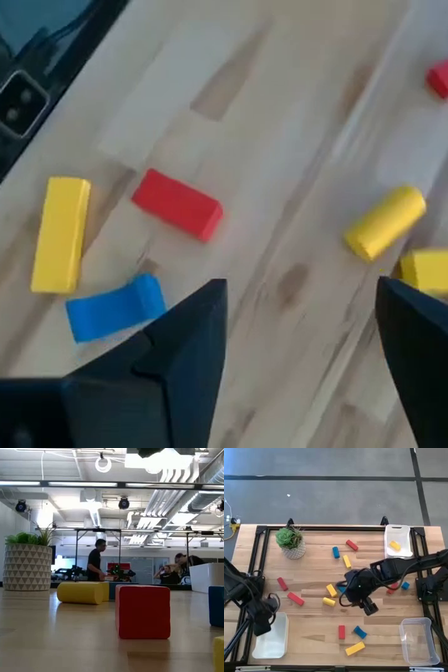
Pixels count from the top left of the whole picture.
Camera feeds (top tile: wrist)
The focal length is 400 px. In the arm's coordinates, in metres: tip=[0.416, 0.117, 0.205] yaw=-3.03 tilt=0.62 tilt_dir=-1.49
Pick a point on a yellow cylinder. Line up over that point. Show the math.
Yellow cylinder: at (385, 222)
Spot straight below the gripper: (274, 321)
Offset right in the picture ≈ 0.083 m
Offset up in the picture ≈ 0.071 m
Picture right, in the arm's axes = (cos(yaw), sin(yaw)) = (cos(-3.03), sin(-3.03)) = (-0.994, -0.111)
Picture up, in the arm's axes = (-sin(yaw), cos(yaw)) = (0.111, -0.994)
Move = offset right × picture right + offset up × picture up = 0.083 × (-0.994, -0.111) + 0.071 × (0.111, -0.994) = (-0.075, -0.080) m
Target = tip + move = (0.416, 0.117) + (-0.075, -0.080) = (0.341, 0.037) m
Length of the move = √((-0.075)² + (-0.080)²) = 0.110 m
Lined up before moving (within 0.02 m)? 0.110 ≥ 0.02, so no
